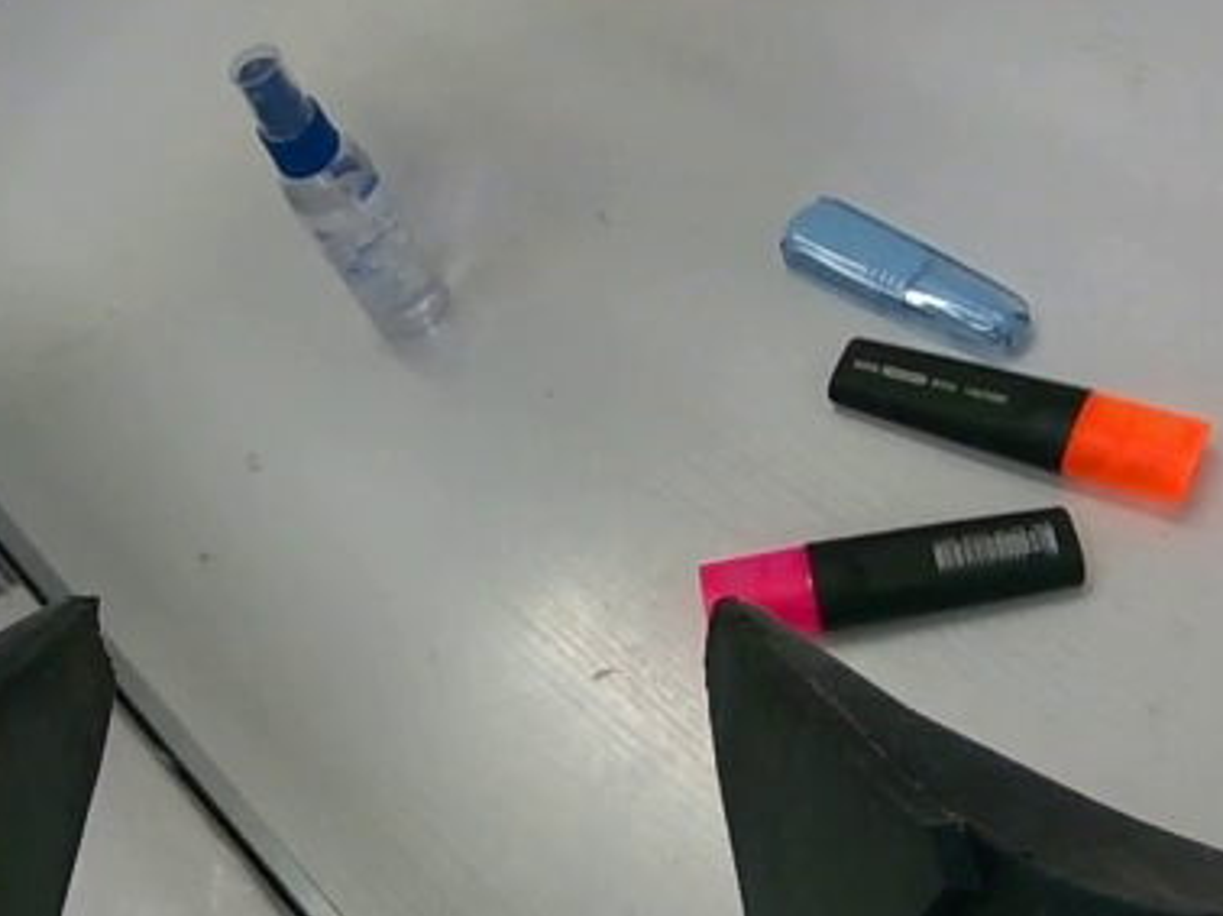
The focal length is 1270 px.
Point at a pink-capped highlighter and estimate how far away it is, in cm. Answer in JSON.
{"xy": [923, 571], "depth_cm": 35.6}
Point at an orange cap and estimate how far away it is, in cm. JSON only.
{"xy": [1130, 445], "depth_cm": 35.0}
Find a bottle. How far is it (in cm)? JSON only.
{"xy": [334, 186], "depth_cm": 41.6}
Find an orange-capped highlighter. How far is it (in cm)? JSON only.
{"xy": [1066, 428], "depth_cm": 35.8}
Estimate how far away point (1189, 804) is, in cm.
31.8
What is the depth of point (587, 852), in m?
0.367
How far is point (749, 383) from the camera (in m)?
0.420
